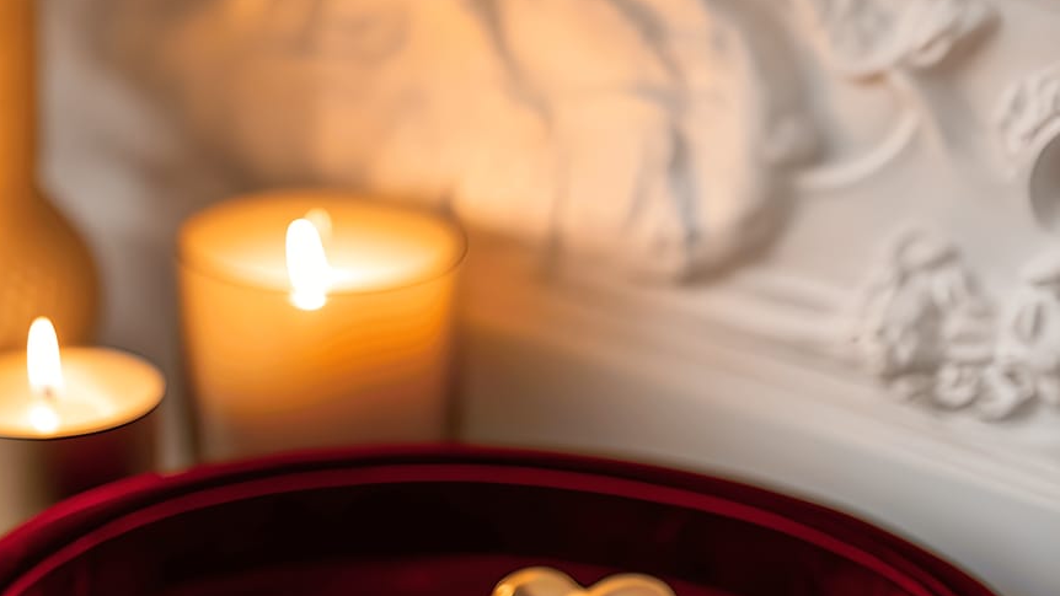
What's the z-distance of the lit candle located at <316, 321> from the camera? (Unit: cm) Answer in a sentence.
The range from the camera to the lit candle located at <316, 321> is 78.9 centimetres.
Planning a pinch grasp on the lit candle located at <316, 321>: how wide is it? (Unit: cm) Answer in a sentence.
The width across the lit candle located at <316, 321> works out to 7.2 centimetres.
